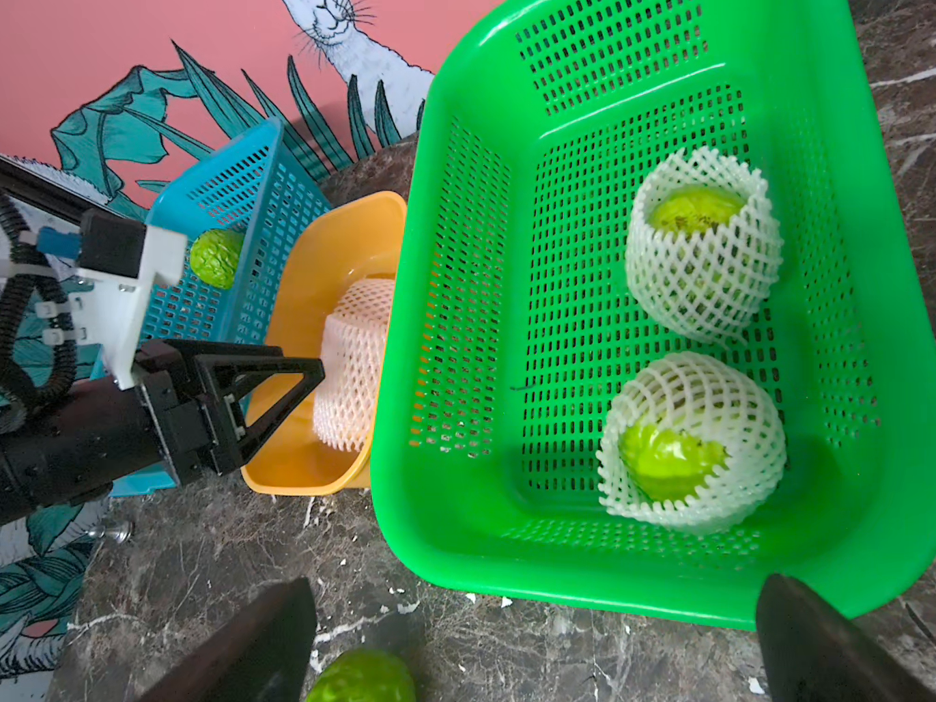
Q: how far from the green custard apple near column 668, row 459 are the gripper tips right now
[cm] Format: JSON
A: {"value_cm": 11.5}
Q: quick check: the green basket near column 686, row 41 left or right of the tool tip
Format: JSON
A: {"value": "right"}
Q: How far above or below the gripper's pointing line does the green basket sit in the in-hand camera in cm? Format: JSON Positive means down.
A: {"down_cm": -12.3}
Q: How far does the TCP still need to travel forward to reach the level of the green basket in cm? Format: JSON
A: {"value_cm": 33.4}
